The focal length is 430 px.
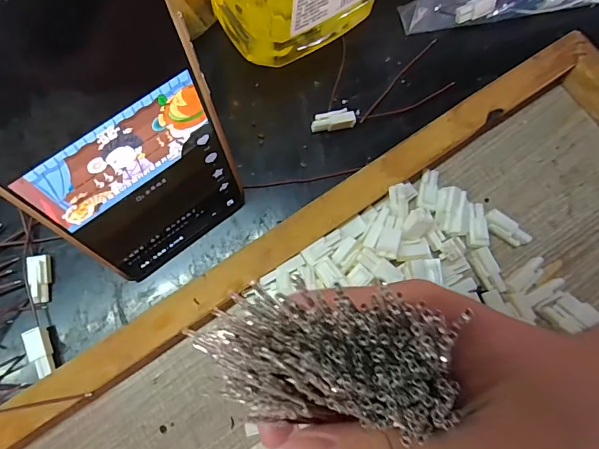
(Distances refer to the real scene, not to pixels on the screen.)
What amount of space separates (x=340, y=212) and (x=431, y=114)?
0.325ft

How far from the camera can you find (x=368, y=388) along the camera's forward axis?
4.92 inches

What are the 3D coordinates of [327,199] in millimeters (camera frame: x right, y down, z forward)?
(14, -14, 233)

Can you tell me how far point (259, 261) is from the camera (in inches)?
8.81

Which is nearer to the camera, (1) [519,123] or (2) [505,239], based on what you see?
(2) [505,239]

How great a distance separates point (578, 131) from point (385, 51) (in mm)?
131

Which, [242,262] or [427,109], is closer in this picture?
[242,262]

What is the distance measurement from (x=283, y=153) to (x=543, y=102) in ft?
0.560

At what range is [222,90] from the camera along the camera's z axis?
265 millimetres

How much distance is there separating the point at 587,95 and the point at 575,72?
16mm

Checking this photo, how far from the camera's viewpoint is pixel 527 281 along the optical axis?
24.5 cm

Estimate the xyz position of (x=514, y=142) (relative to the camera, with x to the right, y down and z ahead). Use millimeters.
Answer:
(131, -52, 277)

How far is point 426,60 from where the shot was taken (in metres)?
0.287

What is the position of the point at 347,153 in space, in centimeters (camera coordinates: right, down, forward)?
(2.8, -4.4, 26.6)

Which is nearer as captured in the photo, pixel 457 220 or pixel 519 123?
pixel 457 220

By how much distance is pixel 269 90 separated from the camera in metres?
0.271

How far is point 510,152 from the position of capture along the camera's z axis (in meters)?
0.275

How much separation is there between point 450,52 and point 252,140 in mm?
148

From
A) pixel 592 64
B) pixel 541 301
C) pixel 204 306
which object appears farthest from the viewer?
pixel 592 64

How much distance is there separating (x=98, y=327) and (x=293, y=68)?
0.195 m

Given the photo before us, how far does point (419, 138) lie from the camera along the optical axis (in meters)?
0.251

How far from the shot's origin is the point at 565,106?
291mm

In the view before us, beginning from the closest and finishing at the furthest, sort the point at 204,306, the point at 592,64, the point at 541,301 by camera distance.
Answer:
the point at 204,306 < the point at 541,301 < the point at 592,64
